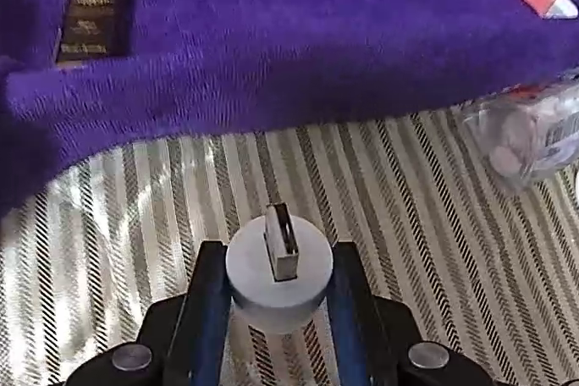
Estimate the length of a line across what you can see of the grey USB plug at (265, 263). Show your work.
Real span ≈ 2.4 cm
Edge pixels: (230, 241), (323, 301)
Apparent span = sqrt((323 - 230)^2 + (301 - 241)^2) = 111 px
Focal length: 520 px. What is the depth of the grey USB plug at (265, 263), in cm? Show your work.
Depth = focal length * real span / apparent span = 520 * 2.4 / 111 = 11.2 cm
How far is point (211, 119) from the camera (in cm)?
17.4
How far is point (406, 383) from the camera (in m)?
0.075
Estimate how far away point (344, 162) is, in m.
0.188
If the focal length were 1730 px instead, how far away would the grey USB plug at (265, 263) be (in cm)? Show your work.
Depth = focal length * real span / apparent span = 1730 * 2.4 / 111 = 37.4 cm
